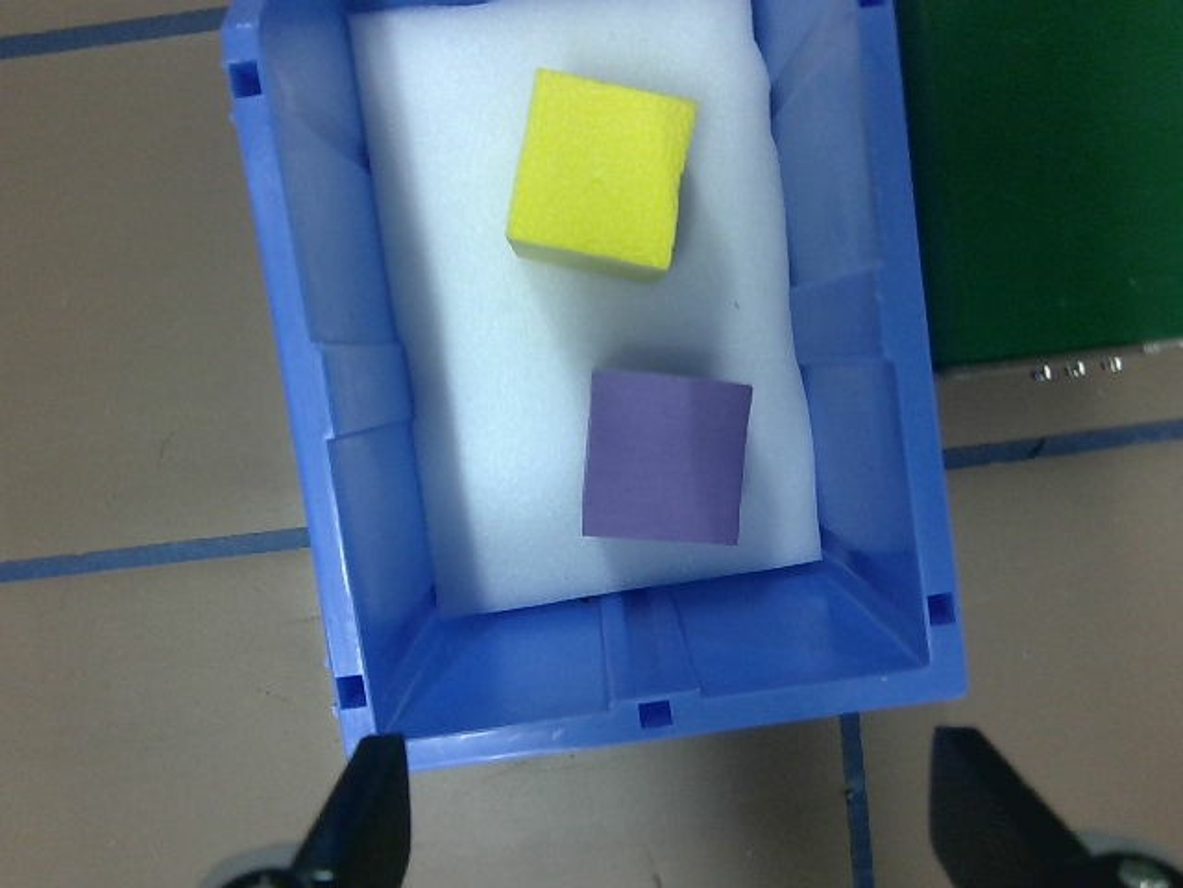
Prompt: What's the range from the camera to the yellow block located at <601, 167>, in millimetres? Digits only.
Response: 306

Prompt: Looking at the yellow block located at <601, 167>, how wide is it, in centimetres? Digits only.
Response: 5.7

